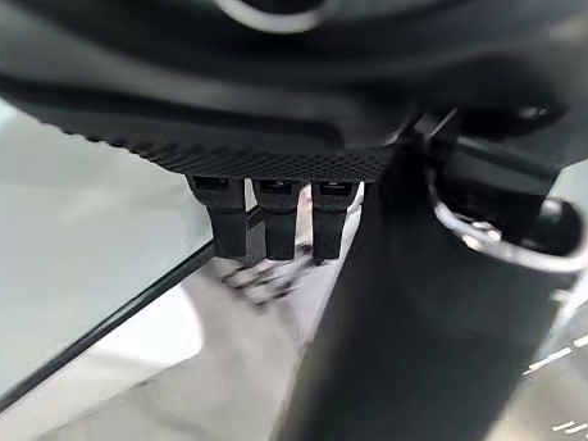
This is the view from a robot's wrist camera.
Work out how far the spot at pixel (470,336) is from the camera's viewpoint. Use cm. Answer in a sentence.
The spot at pixel (470,336) has a depth from the camera of 6 centimetres.
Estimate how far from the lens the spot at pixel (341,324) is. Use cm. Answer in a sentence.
The spot at pixel (341,324) is at a depth of 7 centimetres.
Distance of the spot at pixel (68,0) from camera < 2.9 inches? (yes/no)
yes
